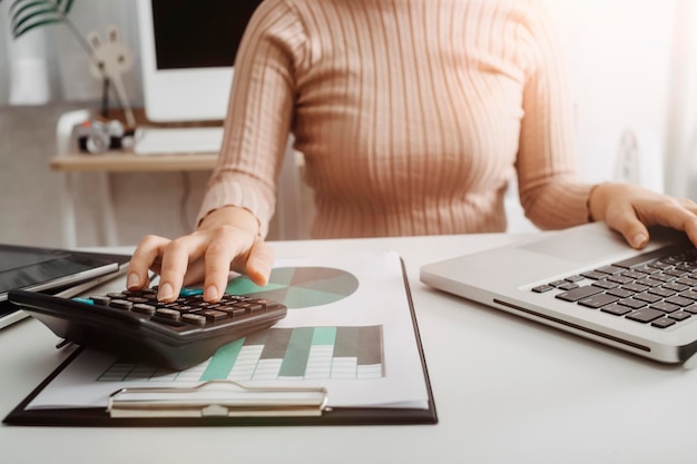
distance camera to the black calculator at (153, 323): 55.3 cm.
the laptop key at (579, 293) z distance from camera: 63.6 cm.
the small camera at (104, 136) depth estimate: 187.9 cm.
